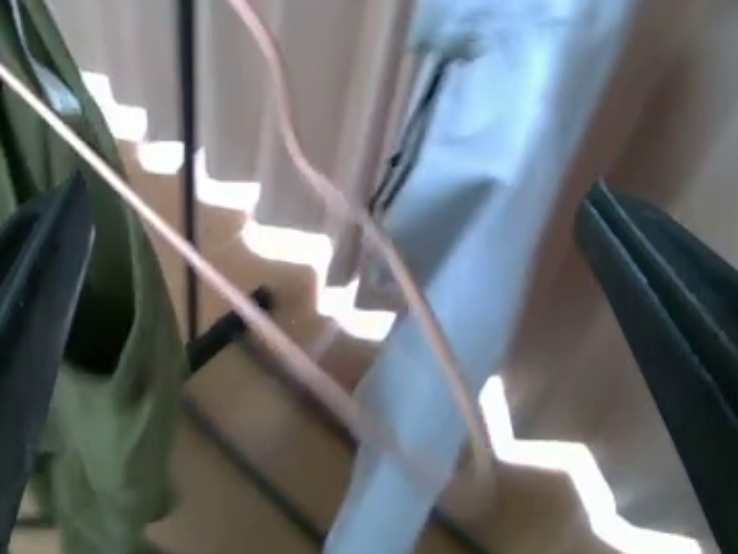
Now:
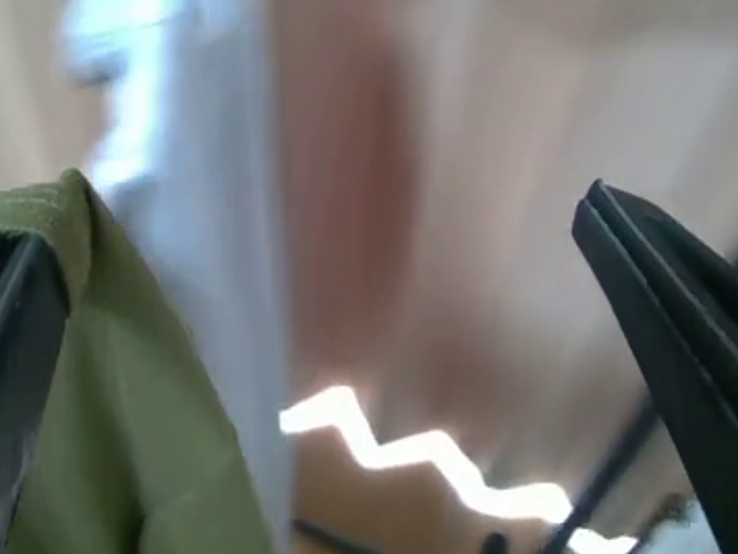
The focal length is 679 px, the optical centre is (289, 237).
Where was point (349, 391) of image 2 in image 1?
[499, 381]
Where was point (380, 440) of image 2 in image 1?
[518, 435]
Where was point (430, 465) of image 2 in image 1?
[564, 476]
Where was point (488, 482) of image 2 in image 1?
[621, 512]
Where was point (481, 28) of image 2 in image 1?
out of view
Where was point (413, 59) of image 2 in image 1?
[712, 71]
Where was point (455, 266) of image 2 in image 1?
hidden
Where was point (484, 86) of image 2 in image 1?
out of view
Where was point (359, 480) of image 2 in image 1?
[488, 468]
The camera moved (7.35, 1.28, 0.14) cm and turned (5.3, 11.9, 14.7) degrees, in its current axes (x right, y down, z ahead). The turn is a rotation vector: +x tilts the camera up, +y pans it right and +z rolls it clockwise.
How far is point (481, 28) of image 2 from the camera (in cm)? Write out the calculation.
In image 1: out of view, so can't triangulate
Depth ≈ 57.9 cm
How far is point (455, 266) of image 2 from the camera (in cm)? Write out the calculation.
In image 1: hidden, so can't triangulate
Depth ≈ 79.6 cm
